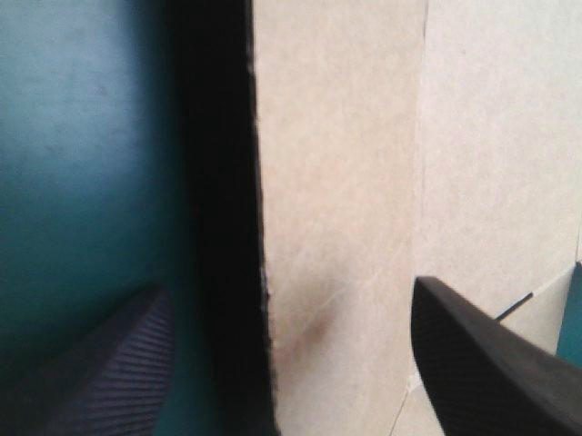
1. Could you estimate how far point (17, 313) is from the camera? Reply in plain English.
Approximately 10.2 cm.
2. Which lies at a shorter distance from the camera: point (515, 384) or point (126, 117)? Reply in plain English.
Point (515, 384) is the nearer one.
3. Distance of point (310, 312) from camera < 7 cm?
No
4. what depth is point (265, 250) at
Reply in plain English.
About 10.1 cm from the camera.
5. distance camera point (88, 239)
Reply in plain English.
Looks like 10.6 cm.
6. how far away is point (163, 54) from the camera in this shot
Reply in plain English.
Roughly 10.7 cm from the viewpoint.
